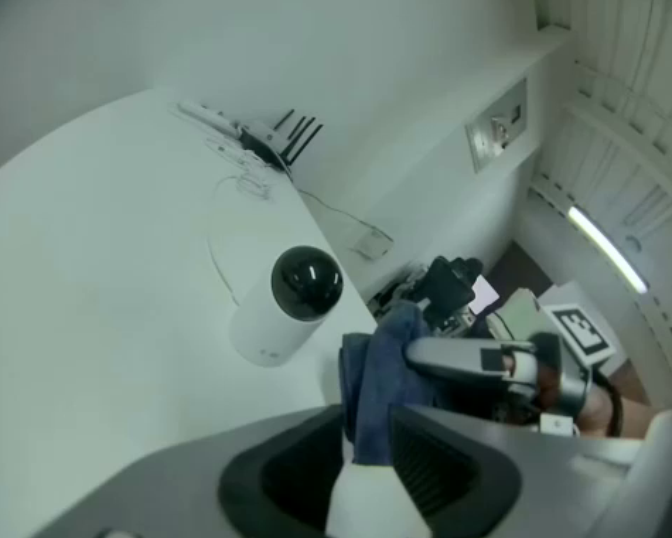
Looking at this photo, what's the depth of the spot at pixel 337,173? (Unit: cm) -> The depth is 111.6 cm.
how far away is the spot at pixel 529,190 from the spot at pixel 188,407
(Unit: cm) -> Somewhere around 377.1 cm.
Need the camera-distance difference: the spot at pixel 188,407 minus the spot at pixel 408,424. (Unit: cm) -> That's about 3.3 cm.
